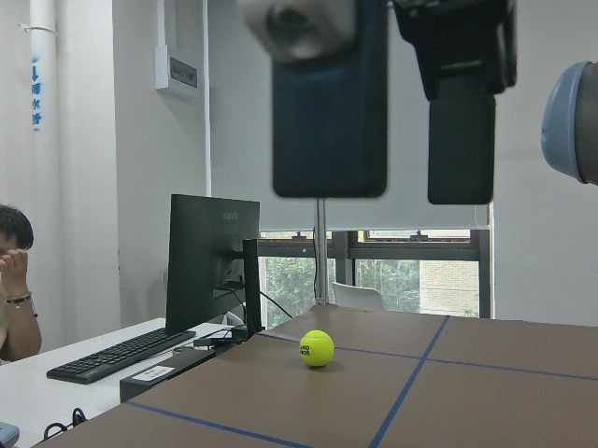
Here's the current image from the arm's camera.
To get the monitor onto the ball, is the required image direction down or up?
Answer: Down
Which way across the photo must the monitor be dragged so that it reaches the ball? Answer right or left.
Answer: Right
Is the ball narrow enough for a parallel gripper with a 0.04 meters stroke? (Y/N)
Answer: N
